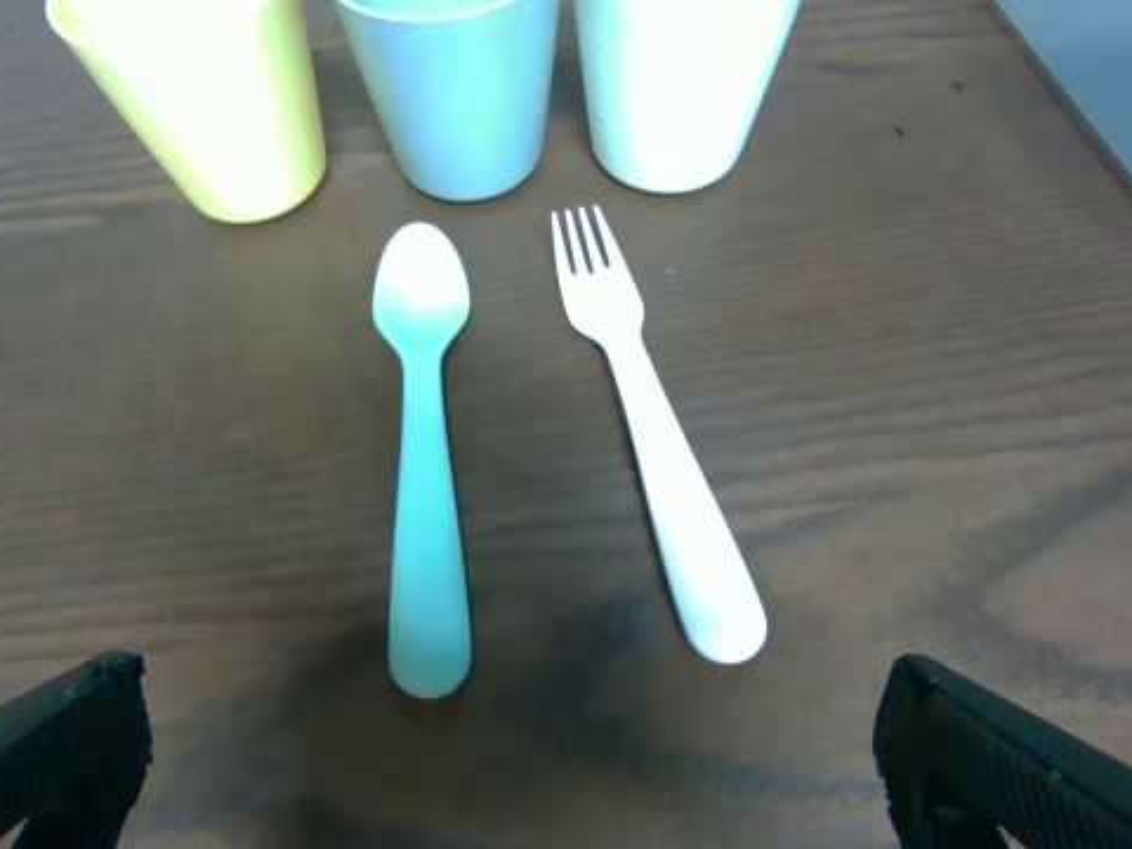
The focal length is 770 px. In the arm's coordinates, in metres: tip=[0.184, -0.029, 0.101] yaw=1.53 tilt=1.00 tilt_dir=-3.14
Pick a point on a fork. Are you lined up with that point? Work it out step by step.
Fork: pixel (718, 602)
Spot straight below the gripper: (525, 791)
Gap right in the picture ≈ 0.052 m
Gap up in the picture ≈ 0.045 m
Picture right, in the arm's axes = (cos(yaw), sin(yaw)) = (cos(1.53), sin(1.53)) = (0.041, 0.999)
Picture up, in the arm's axes = (-sin(yaw), cos(yaw)) = (-0.999, 0.041)
Move = gap right × picture right + gap up × picture up = 0.052 × (0.041, 0.999) + 0.045 × (-0.999, 0.041) = (-0.043, 0.054) m
New position = tip + move = (0.184, -0.029) + (-0.043, 0.054) = (0.141, 0.025) m
Distance to move = √((-0.043)² + 0.054²) = 0.069 m
Lined up (within 0.02 m)? 0.069 ≥ 0.02, so no
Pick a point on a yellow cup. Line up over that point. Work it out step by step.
Yellow cup: pixel (199, 62)
Spot straight below the gripper: (525, 791)
Gap right in the picture ≈ -0.093 m
Gap up in the picture ≈ 0.190 m
Picture right, in the arm's axes = (cos(yaw), sin(yaw)) = (cos(1.53), sin(1.53)) = (0.041, 0.999)
Picture up, in the arm's axes = (-sin(yaw), cos(yaw)) = (-0.999, 0.041)
Move = gap right × picture right + gap up × picture up = -0.093 × (0.041, 0.999) + 0.190 × (-0.999, 0.041) = (-0.194, -0.085) m
New position = tip + move = (0.184, -0.029) + (-0.194, -0.085) = (-0.010, -0.114) m
Distance to move = √((-0.194)² + (-0.085)²) = 0.212 m
Lined up already (within 0.02 m)? 0.212 ≥ 0.02, so no
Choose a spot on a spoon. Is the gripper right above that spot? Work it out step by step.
Spoon: pixel (418, 279)
Spot straight below the gripper: (525, 791)
Gap right in the picture ≈ -0.036 m
Gap up in the picture ≈ 0.160 m
Picture right, in the arm's axes = (cos(yaw), sin(yaw)) = (cos(1.53), sin(1.53)) = (0.041, 0.999)
Picture up, in the arm's axes = (-sin(yaw), cos(yaw)) = (-0.999, 0.041)
Move = gap right × picture right + gap up × picture up = -0.036 × (0.041, 0.999) + 0.160 × (-0.999, 0.041) = (-0.161, -0.029) m
New position = tip + move = (0.184, -0.029) + (-0.161, -0.029) = (0.023, -0.058) m
Distance to move = √((-0.161)² + (-0.029)²) = 0.164 m
Lined up (within 0.02 m)? 0.164 ≥ 0.02, so no
